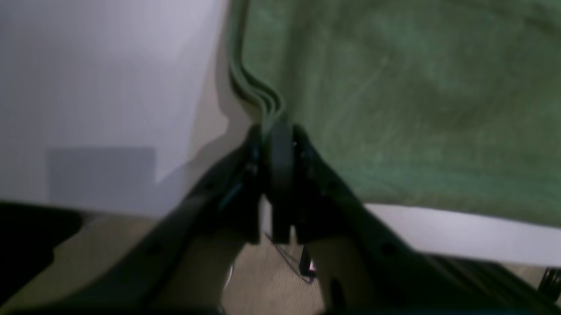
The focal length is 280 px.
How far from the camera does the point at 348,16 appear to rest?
129 millimetres

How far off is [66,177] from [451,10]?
0.656ft

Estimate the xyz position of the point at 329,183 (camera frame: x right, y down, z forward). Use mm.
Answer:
(14, 8, 84)

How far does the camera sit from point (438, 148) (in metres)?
0.14

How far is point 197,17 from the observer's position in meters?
0.12

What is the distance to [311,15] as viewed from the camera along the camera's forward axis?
0.13 m

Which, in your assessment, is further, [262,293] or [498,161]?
[262,293]

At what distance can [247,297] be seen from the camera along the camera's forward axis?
1.05 metres

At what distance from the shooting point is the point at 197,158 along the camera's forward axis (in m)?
0.13

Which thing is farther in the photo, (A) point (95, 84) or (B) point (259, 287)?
(B) point (259, 287)

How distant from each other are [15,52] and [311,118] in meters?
0.13

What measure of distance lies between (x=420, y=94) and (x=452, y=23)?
0.04m

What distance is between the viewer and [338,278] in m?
0.08

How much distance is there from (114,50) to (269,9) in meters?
0.07

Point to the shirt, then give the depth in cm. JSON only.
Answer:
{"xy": [404, 71], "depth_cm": 13.5}

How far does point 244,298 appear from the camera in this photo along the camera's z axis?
1052mm

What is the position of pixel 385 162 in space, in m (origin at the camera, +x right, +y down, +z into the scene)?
(0.052, 0.002, 0.142)
